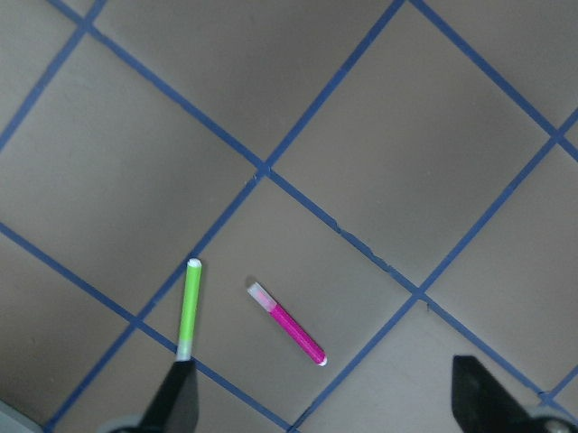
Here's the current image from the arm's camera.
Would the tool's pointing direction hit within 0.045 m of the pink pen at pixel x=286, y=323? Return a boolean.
False
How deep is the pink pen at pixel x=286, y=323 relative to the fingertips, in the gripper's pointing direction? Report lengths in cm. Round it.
33
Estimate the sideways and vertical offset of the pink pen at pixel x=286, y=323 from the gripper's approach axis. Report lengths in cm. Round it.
2 to the left / 11 down
